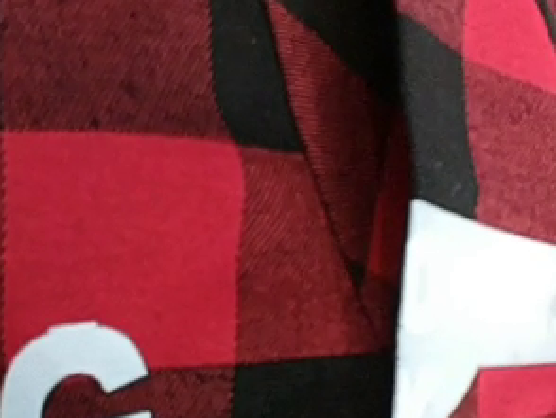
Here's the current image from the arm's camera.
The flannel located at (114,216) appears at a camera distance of 93 millimeters.
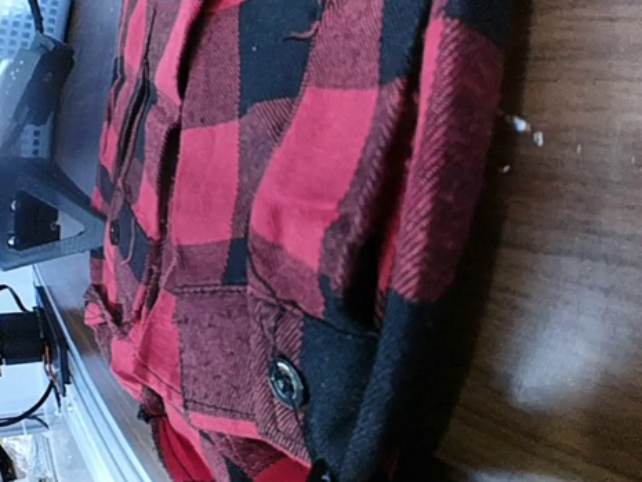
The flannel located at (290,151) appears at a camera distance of 96 millimeters.
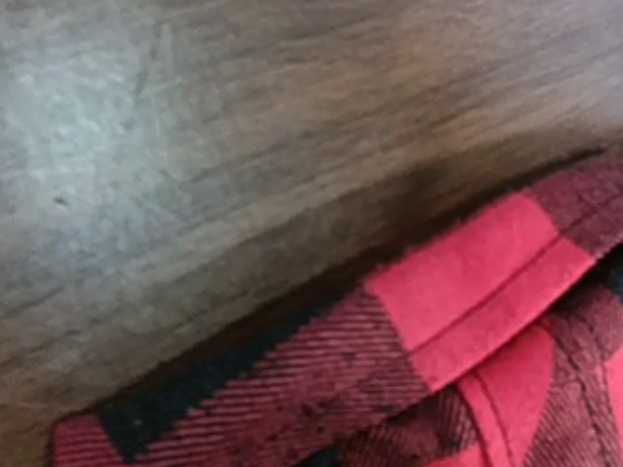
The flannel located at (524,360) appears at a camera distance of 99 millimeters.
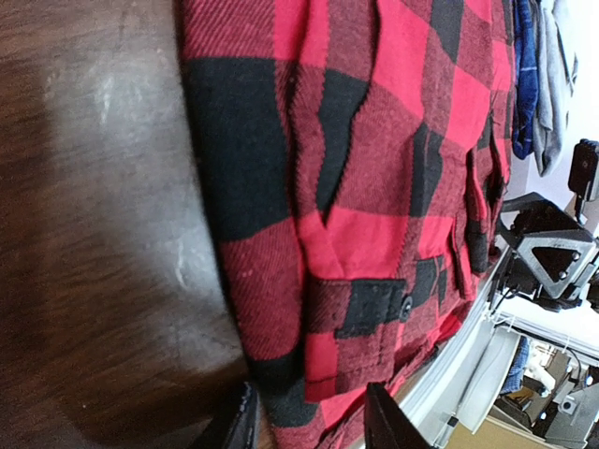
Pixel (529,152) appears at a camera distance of 304 millimeters.
